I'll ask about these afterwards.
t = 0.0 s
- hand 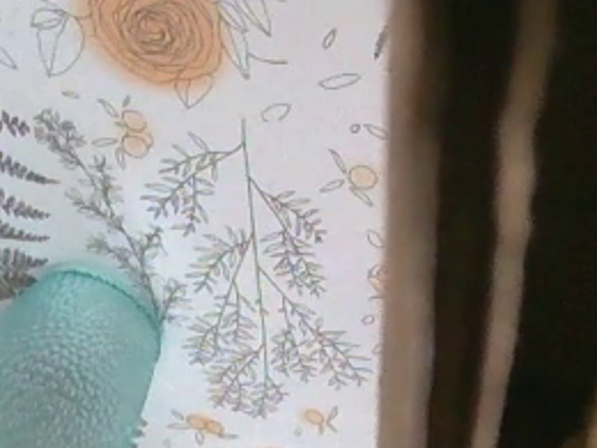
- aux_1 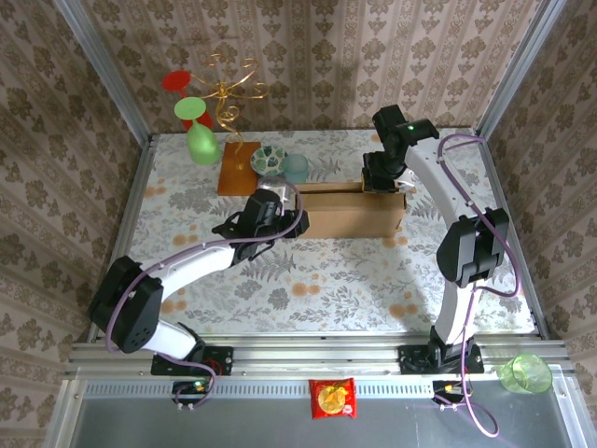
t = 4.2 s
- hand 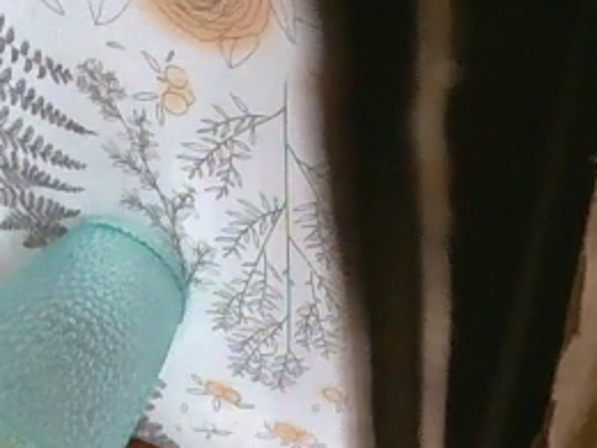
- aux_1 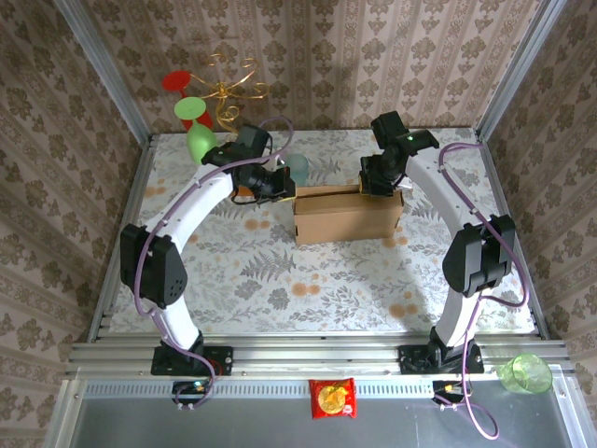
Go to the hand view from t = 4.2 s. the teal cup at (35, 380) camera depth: 284 millimetres.
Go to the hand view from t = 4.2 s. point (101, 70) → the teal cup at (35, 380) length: 102 millimetres.
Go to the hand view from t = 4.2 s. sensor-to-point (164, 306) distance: 340 millimetres.
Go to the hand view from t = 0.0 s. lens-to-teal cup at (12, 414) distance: 290 millimetres.
